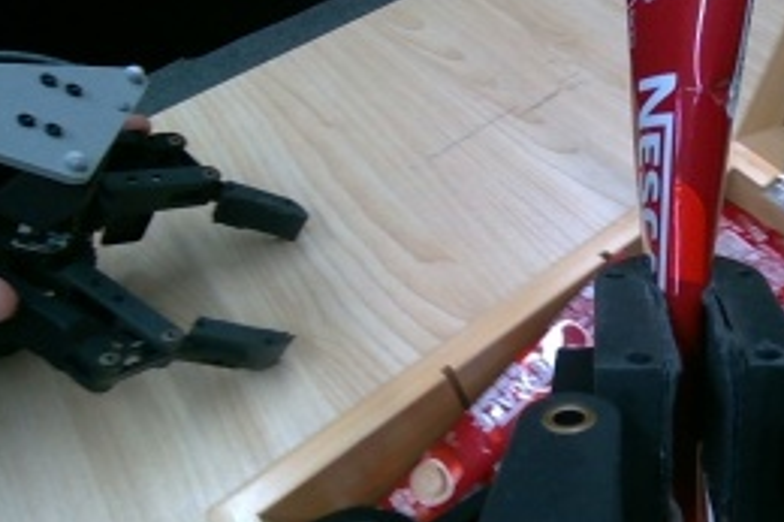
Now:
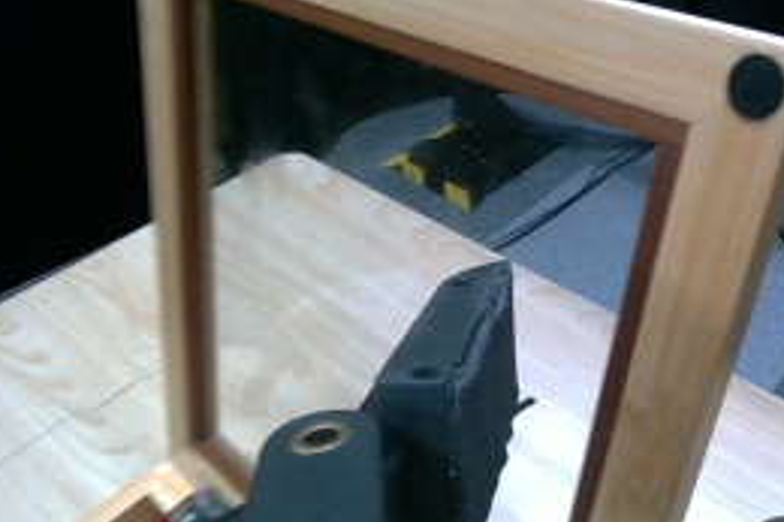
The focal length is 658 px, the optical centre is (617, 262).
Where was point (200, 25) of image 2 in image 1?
out of view
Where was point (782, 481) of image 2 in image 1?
out of view
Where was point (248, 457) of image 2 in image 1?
out of view
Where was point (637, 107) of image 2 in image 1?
out of view
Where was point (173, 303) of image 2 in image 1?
out of view
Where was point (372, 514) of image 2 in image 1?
on the gripper
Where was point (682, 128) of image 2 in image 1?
out of view
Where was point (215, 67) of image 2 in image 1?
out of view
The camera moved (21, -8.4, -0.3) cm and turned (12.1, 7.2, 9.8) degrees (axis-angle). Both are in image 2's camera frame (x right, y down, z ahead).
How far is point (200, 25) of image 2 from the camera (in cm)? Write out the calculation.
In image 1: out of view, so can't triangulate
Estimated depth ≈ 21.3 cm
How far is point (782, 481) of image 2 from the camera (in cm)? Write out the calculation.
In image 1: out of view, so can't triangulate
Estimated depth ≈ 34.7 cm
